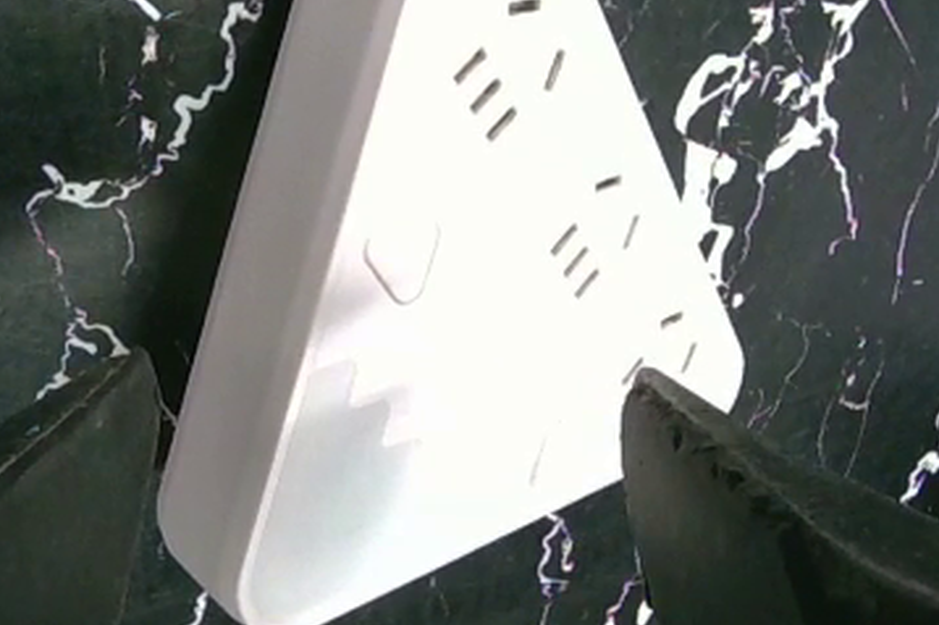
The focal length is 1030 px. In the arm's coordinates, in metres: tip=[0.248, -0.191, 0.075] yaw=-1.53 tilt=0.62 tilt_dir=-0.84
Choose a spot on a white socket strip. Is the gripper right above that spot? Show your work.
White socket strip: at (462, 256)
Where the gripper would land: (334, 326)
Gap right in the picture ≈ 0.026 m
Gap up in the picture ≈ 0.004 m
Picture right, in the arm's axes = (cos(yaw), sin(yaw)) = (cos(-1.53), sin(-1.53)) = (0.041, -0.999)
Picture up, in the arm's axes = (-sin(yaw), cos(yaw)) = (0.999, 0.041)
Move = gap right · picture right + gap up · picture up = 0.026 · (0.041, -0.999) + 0.004 · (0.999, 0.041) = (0.005, -0.026) m
New position = tip + move = (0.248, -0.191) + (0.005, -0.026) = (0.253, -0.217) m
Length of the move = √(0.005² + (-0.026)²) = 0.026 m
Lined up (within 0.02 m)? 0.026 ≥ 0.02, so no
